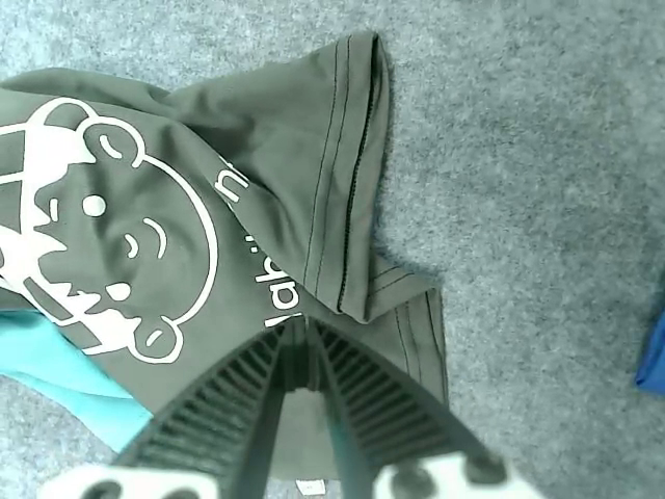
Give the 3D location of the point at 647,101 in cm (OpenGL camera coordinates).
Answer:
(15.9, 7.4, -23.5)

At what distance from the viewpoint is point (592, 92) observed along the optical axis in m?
0.236

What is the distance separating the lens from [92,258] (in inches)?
8.51

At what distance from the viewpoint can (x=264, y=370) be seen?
0.105 meters

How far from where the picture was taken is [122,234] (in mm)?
220

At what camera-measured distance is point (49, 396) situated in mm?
270

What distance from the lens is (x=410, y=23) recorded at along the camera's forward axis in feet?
0.783

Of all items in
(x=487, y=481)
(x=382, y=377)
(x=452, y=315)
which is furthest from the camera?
(x=452, y=315)

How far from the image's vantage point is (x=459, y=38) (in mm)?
238

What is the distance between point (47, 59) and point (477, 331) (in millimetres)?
276

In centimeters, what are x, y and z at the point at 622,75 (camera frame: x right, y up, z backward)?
(14.6, 8.7, -23.4)

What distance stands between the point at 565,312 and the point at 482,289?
45 millimetres

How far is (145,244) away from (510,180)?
185 mm

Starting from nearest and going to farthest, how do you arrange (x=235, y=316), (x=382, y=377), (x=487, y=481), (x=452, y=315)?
(x=487, y=481), (x=382, y=377), (x=235, y=316), (x=452, y=315)

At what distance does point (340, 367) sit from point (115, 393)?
0.192 m

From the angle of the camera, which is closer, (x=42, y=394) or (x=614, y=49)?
(x=614, y=49)

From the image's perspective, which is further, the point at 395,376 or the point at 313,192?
the point at 313,192

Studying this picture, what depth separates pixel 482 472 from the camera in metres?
0.072

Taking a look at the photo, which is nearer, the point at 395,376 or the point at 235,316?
the point at 395,376

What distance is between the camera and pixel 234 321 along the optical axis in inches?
9.05

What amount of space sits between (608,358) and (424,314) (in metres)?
0.101

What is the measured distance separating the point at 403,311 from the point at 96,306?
0.156m

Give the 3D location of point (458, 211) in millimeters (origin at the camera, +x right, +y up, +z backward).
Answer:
(68, 20, -248)
